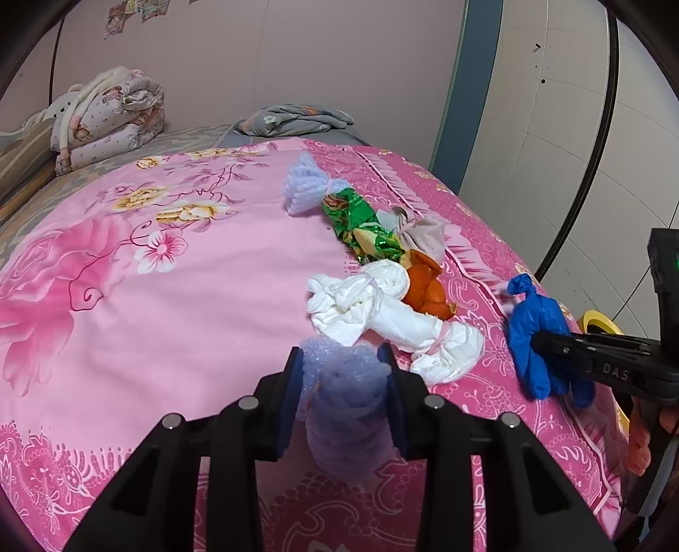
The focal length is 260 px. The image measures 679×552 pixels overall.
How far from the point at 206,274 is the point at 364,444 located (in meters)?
0.19

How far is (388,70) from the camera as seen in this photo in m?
1.15

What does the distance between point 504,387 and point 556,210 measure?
1.03 m

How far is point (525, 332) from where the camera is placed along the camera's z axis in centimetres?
17.2

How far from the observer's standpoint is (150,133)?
0.95 meters

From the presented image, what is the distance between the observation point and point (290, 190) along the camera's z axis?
262 mm

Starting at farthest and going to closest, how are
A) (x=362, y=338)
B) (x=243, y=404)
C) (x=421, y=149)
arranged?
(x=421, y=149) > (x=362, y=338) > (x=243, y=404)

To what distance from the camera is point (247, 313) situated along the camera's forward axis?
18.6cm

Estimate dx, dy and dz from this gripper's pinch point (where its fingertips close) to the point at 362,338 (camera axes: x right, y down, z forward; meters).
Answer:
(0.016, -0.001, 0.047)

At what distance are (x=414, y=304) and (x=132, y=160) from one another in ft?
3.75

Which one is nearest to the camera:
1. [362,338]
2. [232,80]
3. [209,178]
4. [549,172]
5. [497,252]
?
[362,338]

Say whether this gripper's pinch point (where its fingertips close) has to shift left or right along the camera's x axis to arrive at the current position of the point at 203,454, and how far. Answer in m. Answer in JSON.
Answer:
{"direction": "left", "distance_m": 0.042}

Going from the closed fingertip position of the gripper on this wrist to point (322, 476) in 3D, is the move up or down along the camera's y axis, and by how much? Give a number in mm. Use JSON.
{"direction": "down", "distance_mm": 53}

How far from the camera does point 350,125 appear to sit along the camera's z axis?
1254mm

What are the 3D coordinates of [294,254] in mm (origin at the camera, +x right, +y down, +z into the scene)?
(-43, -33, 245)

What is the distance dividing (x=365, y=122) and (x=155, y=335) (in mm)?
1667

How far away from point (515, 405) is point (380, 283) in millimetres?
134

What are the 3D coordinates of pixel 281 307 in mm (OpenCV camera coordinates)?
(-44, 14, 195)

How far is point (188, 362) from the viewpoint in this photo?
0.14 m

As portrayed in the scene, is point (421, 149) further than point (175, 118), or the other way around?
point (421, 149)

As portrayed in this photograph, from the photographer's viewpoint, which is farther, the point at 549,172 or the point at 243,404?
the point at 549,172

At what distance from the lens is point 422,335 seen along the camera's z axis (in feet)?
0.50

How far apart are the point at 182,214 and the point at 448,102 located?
70.21 inches

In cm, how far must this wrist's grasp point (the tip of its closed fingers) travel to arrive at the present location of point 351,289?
6.0

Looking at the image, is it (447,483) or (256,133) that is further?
(256,133)

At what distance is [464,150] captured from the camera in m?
1.26

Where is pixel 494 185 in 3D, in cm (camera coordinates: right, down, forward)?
(79.0, -53.0, 108.6)
